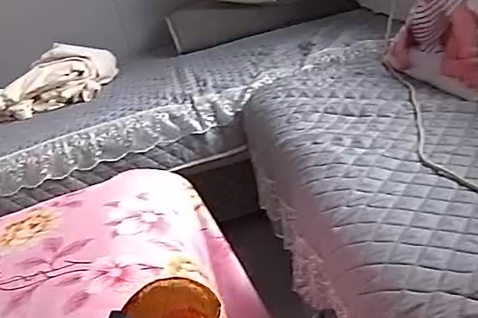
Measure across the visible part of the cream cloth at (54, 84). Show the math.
Physical size: about 42.5 cm
Edges: (7, 121), (102, 49)
Size in pixels = sqrt((102 - 7)^2 + (121 - 49)^2) = 119 px
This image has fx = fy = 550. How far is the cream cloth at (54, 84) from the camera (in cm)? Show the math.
Distance = focal length * physical size / size in pixels = 550 * 42.5 / 119 = 196.4 cm
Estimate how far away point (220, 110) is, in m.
1.418
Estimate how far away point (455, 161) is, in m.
0.775
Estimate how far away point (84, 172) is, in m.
1.425
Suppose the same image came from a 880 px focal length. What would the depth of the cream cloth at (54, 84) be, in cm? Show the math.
Distance = focal length * physical size / size in pixels = 880 * 42.5 / 119 = 314.3 cm
